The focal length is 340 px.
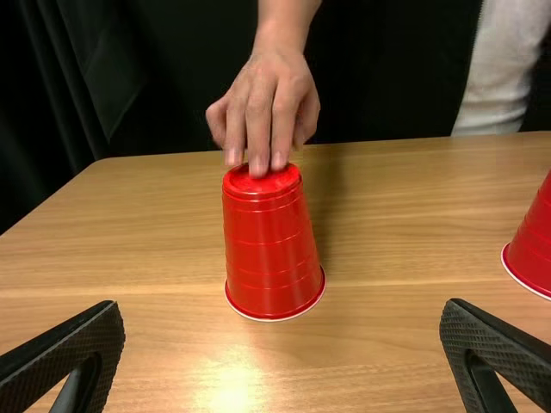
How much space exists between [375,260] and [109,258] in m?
0.288

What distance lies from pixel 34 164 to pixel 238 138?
570mm

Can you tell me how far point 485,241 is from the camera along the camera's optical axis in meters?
0.345

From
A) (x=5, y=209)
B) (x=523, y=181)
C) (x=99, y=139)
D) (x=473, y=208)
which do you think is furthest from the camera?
(x=99, y=139)

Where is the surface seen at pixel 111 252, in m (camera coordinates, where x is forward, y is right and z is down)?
(0.384, -0.191, 0.055)

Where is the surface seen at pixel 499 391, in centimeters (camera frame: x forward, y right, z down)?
(6.4, 4.2, 3.6)

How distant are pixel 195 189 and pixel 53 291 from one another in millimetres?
223

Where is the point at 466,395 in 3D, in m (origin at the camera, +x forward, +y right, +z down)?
(0.072, 0.040, 0.041)

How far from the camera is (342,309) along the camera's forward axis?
0.286m

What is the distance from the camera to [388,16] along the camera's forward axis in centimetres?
57.6

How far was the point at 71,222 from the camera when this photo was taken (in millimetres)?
449

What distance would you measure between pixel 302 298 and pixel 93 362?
22.9cm

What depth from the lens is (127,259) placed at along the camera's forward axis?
370mm

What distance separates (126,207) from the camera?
1.545 feet

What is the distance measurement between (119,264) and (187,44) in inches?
18.57

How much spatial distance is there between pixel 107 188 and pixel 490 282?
0.522 m

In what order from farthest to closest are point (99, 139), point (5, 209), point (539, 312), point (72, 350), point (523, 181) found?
point (99, 139) > point (5, 209) > point (523, 181) > point (539, 312) > point (72, 350)

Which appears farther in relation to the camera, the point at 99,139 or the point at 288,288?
the point at 99,139

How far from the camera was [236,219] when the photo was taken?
253 millimetres

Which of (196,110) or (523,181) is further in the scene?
(196,110)

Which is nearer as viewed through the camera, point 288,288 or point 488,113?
point 288,288

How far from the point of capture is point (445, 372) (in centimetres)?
23.1

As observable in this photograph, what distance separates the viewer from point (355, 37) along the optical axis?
601 mm
